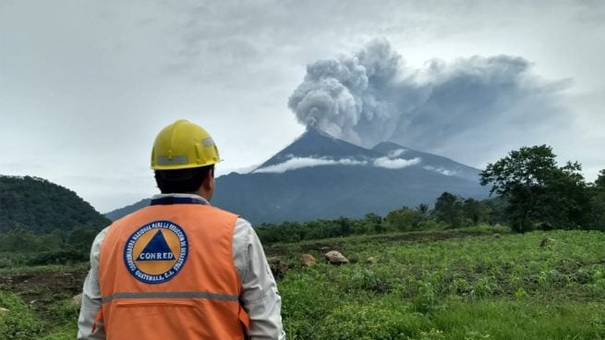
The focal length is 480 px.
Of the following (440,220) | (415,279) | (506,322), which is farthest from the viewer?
(440,220)

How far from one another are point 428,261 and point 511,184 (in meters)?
25.7

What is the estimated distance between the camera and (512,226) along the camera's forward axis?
3225cm

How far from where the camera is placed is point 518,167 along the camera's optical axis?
3584 cm

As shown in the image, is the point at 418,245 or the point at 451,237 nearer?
the point at 418,245

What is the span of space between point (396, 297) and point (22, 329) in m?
6.40

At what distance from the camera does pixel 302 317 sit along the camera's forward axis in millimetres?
7059

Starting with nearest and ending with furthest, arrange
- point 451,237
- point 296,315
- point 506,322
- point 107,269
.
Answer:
point 107,269
point 506,322
point 296,315
point 451,237

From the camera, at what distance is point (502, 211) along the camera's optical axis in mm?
42781

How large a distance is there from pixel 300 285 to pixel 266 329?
7860 millimetres

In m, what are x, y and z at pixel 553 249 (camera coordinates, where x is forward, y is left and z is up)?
(14.72, -7.64, -2.43)

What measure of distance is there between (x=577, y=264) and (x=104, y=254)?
11.8 metres

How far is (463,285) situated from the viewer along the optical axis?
29.3 feet

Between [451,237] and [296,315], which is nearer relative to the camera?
[296,315]

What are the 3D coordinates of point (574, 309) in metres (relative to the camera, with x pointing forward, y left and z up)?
(6.37, -3.58, -1.84)

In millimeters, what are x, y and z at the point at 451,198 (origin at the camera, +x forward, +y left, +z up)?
(42531, -13066, -2475)

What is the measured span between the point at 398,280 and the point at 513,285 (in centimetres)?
220

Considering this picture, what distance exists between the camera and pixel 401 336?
5691mm

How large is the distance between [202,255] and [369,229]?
30.0 meters

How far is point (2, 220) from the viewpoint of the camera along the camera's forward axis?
141ft

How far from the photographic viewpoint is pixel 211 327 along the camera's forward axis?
1889 millimetres

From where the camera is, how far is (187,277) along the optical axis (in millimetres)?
1928

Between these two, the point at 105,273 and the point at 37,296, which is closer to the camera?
the point at 105,273
